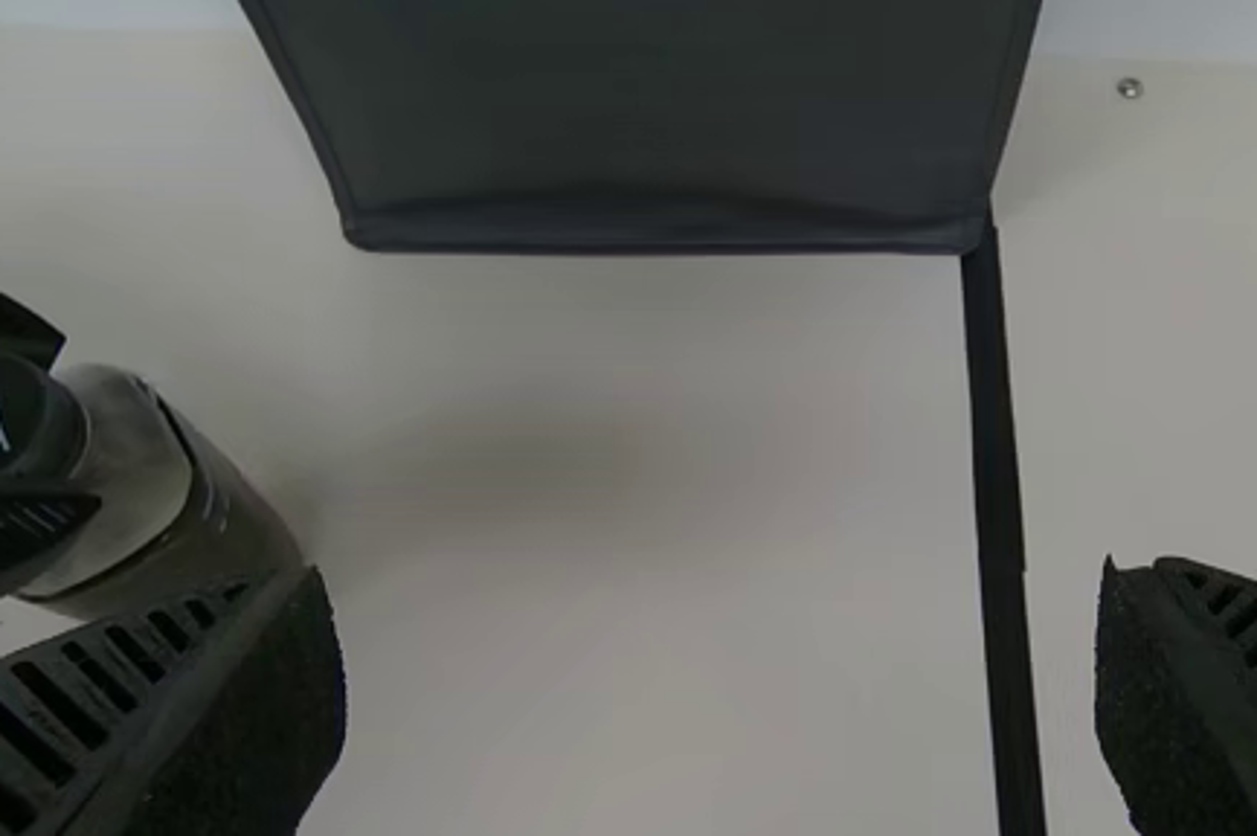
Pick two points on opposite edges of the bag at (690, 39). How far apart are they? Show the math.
True size ≈ 28.9 cm
Edges: (262, 39), (1029, 39)
Size in pixels = 1029 - 262 = 767 px
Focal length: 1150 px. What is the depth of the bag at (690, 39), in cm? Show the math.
Distance from the camera = focal length · true size / size in pixels = 1150 · 28.9 / 767 = 43.3 cm
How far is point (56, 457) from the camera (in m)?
0.308
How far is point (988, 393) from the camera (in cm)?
50.8
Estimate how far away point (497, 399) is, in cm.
49.5
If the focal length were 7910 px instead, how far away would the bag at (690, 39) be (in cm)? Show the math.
Distance from the camera = focal length · true size / size in pixels = 7910 · 28.9 / 767 = 298.0 cm
